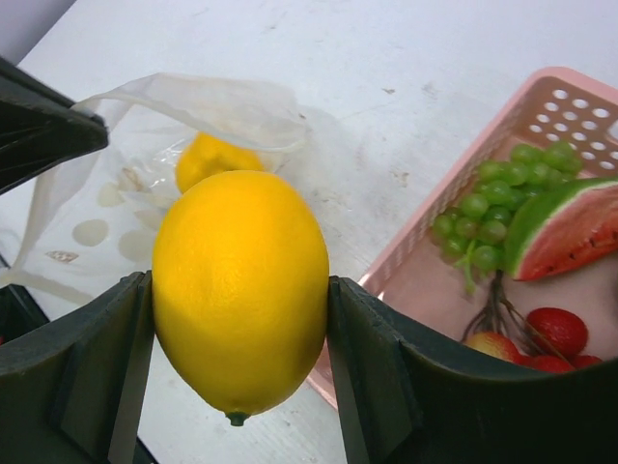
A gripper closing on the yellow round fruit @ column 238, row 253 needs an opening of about 2.1 inches.
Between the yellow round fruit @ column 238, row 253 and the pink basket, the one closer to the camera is the yellow round fruit.
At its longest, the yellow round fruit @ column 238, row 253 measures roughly 3.2 inches.
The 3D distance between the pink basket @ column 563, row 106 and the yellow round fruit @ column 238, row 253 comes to 13.1 inches.
